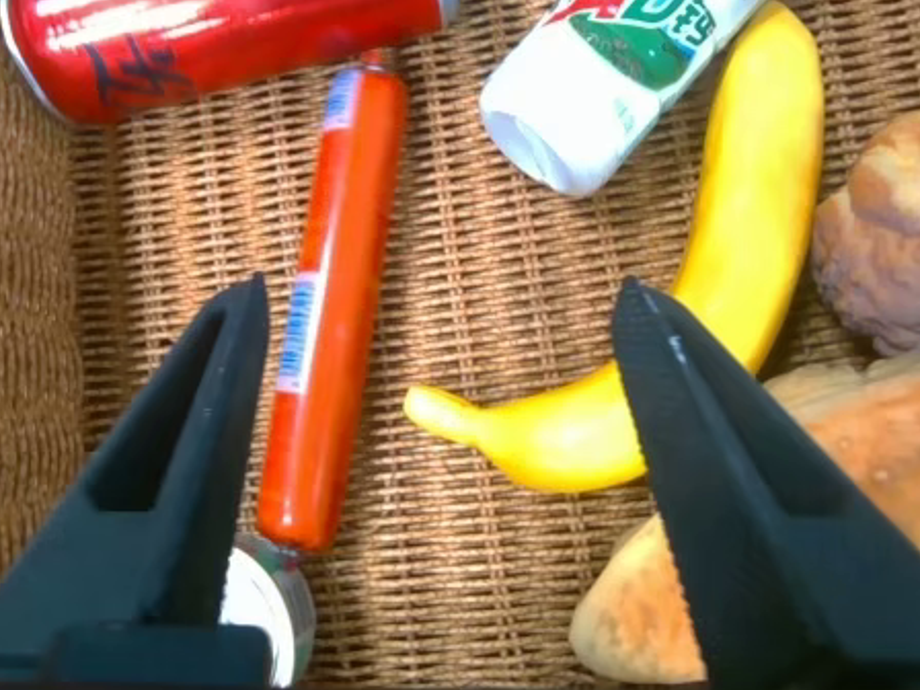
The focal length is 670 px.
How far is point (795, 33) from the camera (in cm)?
20.5
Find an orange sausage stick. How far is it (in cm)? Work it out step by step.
Position in the image: (329, 311)
Opposite edges: (292, 548), (377, 58)
Size in pixels = sqrt((377 - 292)**2 + (548 - 58)**2) = 497 px
Physical size ~ 17.2 cm
Depth = focal length * physical size / size in pixels = 670 * 17.2 / 497 = 23.2 cm
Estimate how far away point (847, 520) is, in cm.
8.0
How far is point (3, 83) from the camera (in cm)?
22.6
